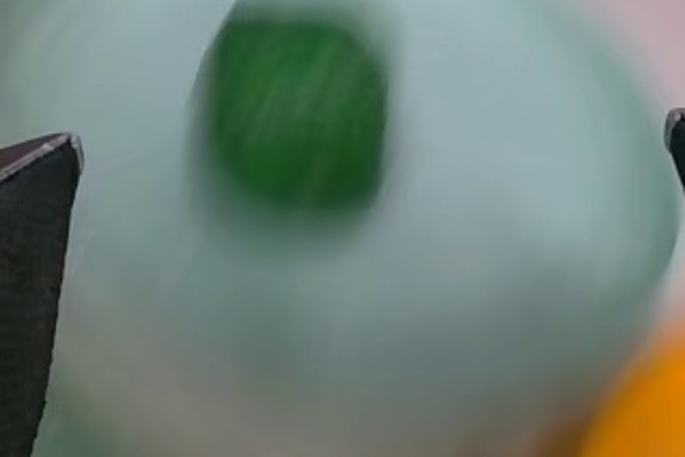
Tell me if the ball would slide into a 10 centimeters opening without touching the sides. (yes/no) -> yes
